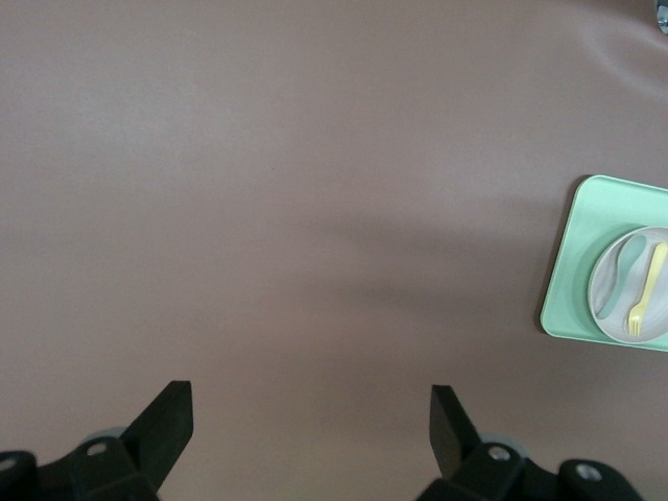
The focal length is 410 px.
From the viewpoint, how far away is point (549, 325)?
661mm

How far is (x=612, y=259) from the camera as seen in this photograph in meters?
0.648

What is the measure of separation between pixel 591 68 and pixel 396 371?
21.63 inches

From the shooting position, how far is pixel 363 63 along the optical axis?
55.7 cm

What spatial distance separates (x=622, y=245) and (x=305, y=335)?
527 millimetres

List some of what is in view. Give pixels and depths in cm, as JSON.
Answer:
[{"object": "tray", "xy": [579, 262], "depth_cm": 65.0}, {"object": "plate", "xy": [624, 306], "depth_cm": 66.1}]

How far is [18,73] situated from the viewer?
501mm

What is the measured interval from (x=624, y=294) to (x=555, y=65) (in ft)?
1.255

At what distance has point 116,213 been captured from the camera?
543 millimetres

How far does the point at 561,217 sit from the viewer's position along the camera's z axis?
25.09 inches

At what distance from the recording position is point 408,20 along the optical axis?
557mm

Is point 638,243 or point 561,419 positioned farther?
point 561,419

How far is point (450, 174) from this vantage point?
1.970 feet

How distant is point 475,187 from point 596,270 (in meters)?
0.246

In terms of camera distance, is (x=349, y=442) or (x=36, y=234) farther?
(x=349, y=442)

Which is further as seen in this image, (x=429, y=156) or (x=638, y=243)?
(x=638, y=243)

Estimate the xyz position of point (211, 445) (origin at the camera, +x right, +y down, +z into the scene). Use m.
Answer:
(-0.193, 0.292, 0.616)

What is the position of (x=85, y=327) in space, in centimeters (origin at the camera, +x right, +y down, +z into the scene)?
(-35.3, 10.1, 56.2)
